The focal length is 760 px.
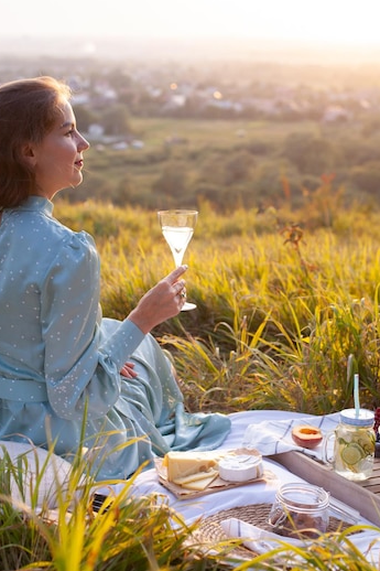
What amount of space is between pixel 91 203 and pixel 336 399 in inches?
256

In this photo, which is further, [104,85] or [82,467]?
[104,85]

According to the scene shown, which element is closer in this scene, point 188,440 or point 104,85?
point 188,440

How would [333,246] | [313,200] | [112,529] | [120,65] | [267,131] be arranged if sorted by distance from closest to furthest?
[112,529] → [333,246] → [313,200] → [267,131] → [120,65]

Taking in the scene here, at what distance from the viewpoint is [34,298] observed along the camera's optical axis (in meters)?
2.27

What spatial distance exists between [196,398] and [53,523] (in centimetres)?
164

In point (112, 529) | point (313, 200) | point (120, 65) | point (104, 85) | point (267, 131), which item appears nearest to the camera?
point (112, 529)

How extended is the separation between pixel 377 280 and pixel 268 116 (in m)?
49.4

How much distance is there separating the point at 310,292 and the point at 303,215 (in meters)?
6.08

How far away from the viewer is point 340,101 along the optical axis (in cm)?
5148

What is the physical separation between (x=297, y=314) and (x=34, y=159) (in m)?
1.95

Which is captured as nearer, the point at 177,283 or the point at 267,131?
the point at 177,283

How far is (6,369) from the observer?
7.97ft

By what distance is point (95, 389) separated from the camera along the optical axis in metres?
2.37

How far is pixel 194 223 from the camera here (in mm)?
2561

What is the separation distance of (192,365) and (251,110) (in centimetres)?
5111

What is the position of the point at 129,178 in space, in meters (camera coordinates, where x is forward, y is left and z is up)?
(36.71, 2.94, 5.22)

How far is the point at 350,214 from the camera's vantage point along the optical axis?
9.31 m

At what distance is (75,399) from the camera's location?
230cm

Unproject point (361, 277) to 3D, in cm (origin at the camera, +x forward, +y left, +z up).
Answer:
(423, -95, 5)

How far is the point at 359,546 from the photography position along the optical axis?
2.06 m

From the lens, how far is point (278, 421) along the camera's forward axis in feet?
9.27

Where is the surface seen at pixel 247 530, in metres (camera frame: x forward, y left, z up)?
(2.05, -0.15, -0.66)
